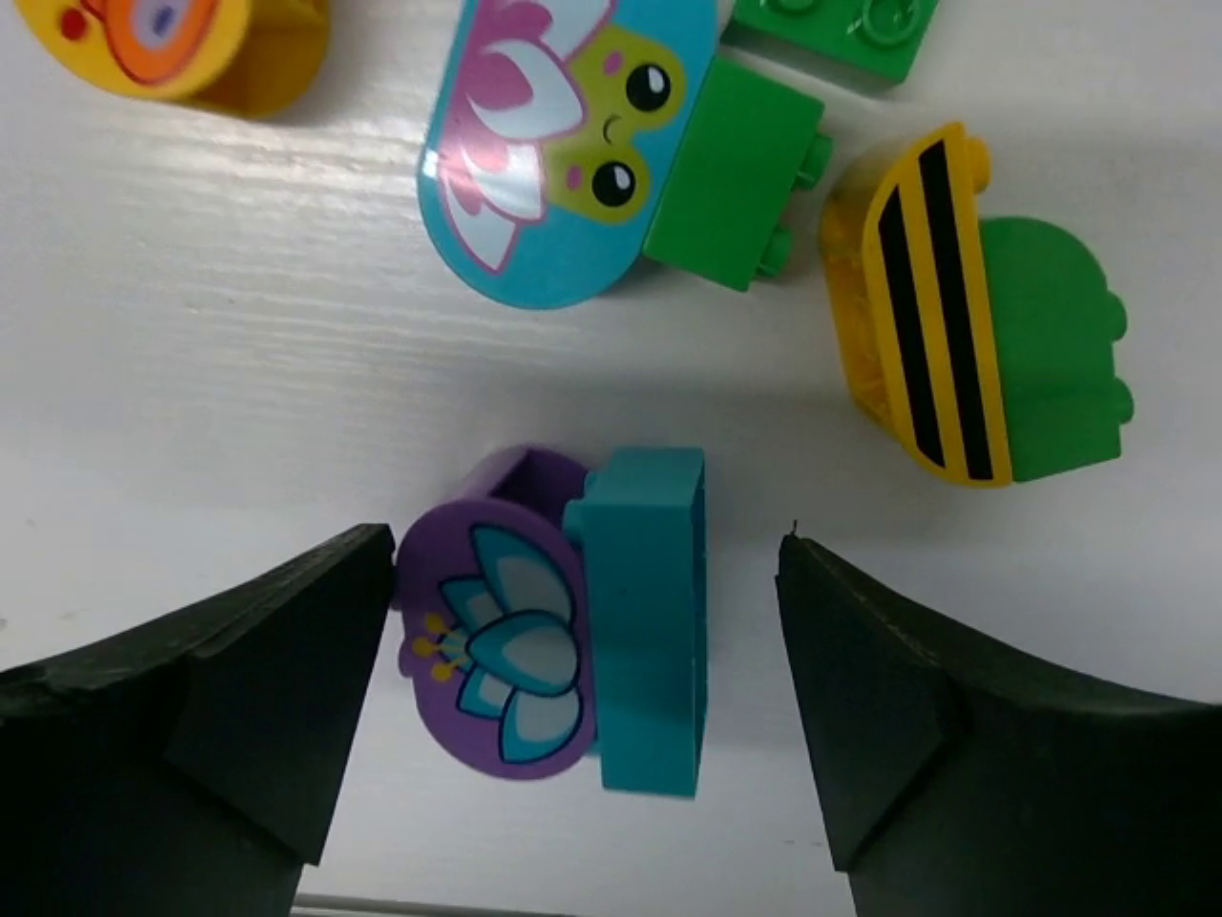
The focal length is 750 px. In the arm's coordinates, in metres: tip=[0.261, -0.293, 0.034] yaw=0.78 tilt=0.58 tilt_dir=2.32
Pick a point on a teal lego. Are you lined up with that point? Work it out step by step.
Teal lego: pixel (638, 516)
Going straight down, the gripper lands at: (580, 549)
Error right in the image ~ 0.011 m
Error up in the image ~ 0.013 m
Image right, in the arm's axes = (cos(yaw), sin(yaw)) = (cos(0.78), sin(0.78)) = (0.711, 0.703)
Image up, in the arm's axes = (-sin(yaw), cos(yaw)) = (-0.703, 0.711)
Move = error right * image right + error up * image up = 0.011 * (0.711, 0.703) + 0.013 * (-0.703, 0.711) = (-0.001, 0.017) m
Target = tip + move = (0.261, -0.293) + (-0.001, 0.017) = (0.260, -0.276) m
Distance to move = sqrt((-0.001)**2 + 0.017**2) = 0.017 m
Lined up (within 0.02 m)? 0.017 < 0.02, so yes
